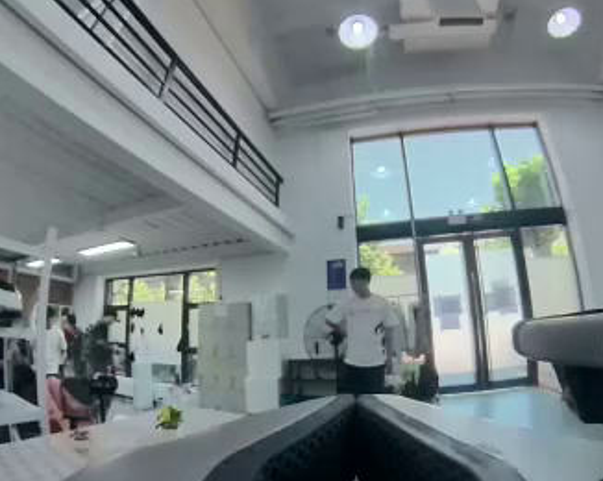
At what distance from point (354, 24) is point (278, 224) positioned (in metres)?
3.08

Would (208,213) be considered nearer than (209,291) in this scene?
Yes

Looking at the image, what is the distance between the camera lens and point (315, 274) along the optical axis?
4.41m

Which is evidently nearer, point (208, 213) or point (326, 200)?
point (208, 213)

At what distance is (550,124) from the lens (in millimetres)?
3776

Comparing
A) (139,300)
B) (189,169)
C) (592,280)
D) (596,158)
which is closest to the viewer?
(189,169)

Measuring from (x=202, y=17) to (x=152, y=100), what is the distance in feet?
7.42

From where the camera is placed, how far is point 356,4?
354.0 cm

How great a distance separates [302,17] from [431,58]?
238.9 cm

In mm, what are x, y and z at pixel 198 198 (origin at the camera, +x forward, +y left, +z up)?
(2710, 999, 406)

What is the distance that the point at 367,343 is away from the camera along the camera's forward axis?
2.74 m

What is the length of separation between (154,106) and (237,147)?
179.9cm

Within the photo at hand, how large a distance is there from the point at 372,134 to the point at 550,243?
371.1cm

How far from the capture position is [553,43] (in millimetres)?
3368

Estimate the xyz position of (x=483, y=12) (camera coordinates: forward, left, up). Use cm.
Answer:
(295.3, -250.2, 344.8)

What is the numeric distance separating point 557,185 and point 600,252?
4.564 ft

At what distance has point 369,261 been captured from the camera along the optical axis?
14.459 feet

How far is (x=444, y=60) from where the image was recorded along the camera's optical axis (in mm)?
4298

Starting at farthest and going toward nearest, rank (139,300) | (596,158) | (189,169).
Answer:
(139,300), (596,158), (189,169)

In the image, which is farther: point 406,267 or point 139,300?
point 139,300

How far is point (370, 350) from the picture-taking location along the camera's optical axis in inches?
106.89

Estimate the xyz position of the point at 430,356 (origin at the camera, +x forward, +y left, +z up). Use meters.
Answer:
(3.418, -1.744, -1.608)

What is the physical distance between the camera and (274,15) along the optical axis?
3850 millimetres
